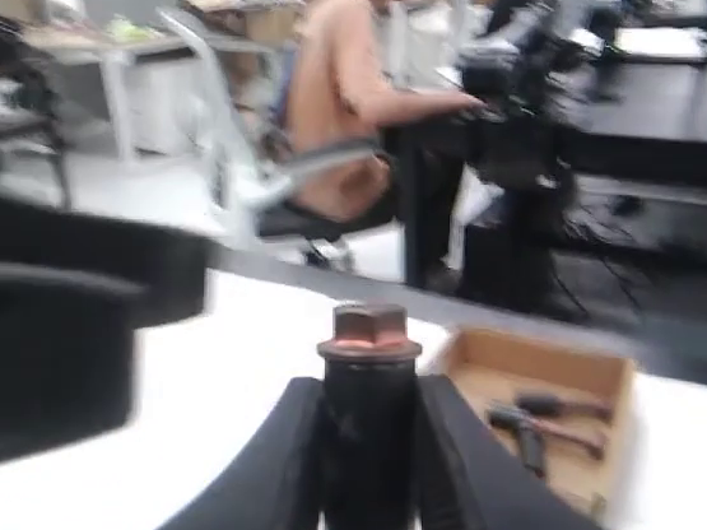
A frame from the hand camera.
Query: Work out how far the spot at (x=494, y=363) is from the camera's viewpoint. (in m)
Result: 0.561
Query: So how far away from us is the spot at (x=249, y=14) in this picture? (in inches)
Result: 121.9
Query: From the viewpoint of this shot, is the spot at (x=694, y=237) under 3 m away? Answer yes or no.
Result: yes
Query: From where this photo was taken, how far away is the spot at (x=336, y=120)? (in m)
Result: 1.518
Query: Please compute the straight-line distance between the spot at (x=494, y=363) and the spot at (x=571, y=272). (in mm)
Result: 1633
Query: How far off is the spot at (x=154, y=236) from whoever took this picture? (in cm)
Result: 16.9
